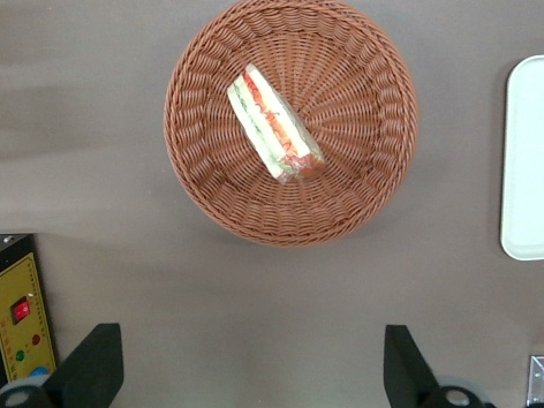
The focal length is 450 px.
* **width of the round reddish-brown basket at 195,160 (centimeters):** 29
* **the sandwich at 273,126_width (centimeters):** 6
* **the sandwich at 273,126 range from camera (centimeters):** 47
